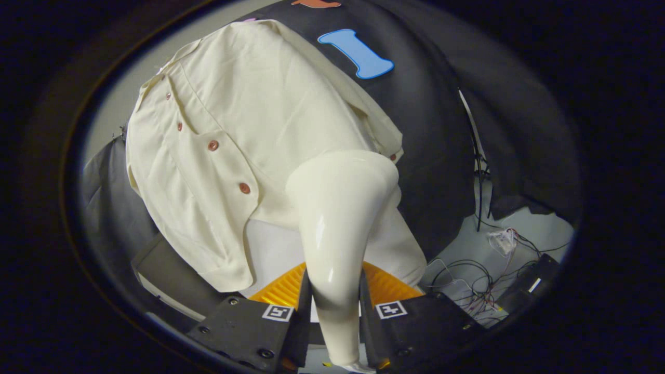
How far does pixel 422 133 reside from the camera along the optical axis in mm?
473

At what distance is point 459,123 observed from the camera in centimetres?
47.3

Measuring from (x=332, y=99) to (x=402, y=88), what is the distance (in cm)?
41.8

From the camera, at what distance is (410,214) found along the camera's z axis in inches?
22.21

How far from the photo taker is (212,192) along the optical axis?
0.568ft

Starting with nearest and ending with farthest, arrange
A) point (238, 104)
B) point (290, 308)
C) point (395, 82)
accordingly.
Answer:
point (290, 308), point (238, 104), point (395, 82)

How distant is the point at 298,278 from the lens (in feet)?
0.36

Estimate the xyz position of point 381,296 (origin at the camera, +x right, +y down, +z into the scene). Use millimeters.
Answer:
(27, 71, 83)

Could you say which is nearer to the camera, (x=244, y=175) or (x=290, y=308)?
(x=290, y=308)

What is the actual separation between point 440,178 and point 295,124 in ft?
1.90

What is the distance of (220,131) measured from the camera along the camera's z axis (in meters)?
0.16

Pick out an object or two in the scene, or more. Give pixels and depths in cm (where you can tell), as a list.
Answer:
- dark box (171, 270)
- cream button-up shirt (244, 130): 16.5 cm
- white garment steamer (337, 218): 11.1 cm

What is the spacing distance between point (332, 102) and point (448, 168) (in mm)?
576

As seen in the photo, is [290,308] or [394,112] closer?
[290,308]

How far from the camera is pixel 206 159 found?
0.533ft

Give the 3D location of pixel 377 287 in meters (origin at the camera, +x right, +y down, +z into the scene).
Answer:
(0.027, 0.070, 0.094)

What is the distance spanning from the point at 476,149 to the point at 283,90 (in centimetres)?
92.6

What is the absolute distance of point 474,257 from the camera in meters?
0.78
